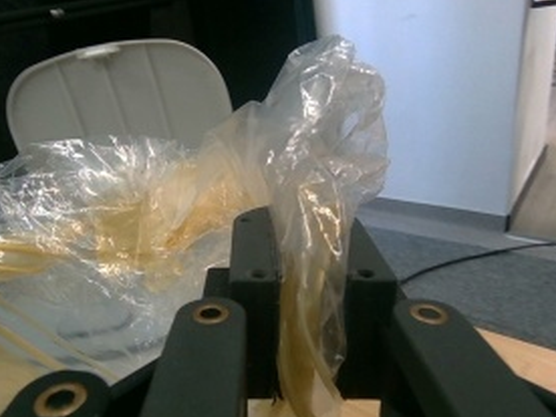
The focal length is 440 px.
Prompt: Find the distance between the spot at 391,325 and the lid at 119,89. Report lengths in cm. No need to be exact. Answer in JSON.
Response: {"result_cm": 30}

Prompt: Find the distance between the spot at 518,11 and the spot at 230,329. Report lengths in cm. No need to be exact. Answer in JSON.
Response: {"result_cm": 166}

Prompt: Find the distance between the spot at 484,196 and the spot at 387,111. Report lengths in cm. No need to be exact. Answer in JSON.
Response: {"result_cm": 50}

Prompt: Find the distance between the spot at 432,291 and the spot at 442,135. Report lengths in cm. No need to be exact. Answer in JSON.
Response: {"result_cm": 60}

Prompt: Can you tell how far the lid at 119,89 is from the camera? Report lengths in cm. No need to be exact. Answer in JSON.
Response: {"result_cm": 32}

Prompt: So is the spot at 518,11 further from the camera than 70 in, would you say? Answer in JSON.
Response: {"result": false}

